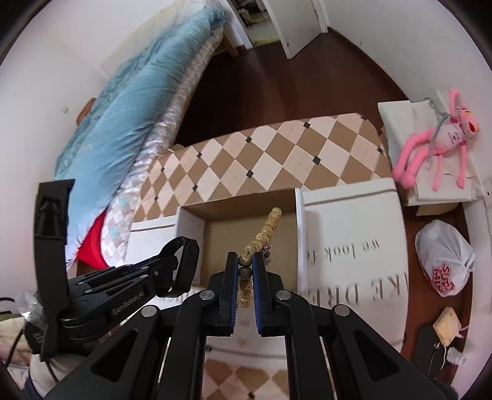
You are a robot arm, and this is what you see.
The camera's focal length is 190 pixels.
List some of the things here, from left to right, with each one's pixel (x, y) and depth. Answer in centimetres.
- red cushion: [89, 252]; 41.5 cm
- blue blanket: [104, 147]; 40.6 cm
- open cardboard box: [219, 227]; 31.9 cm

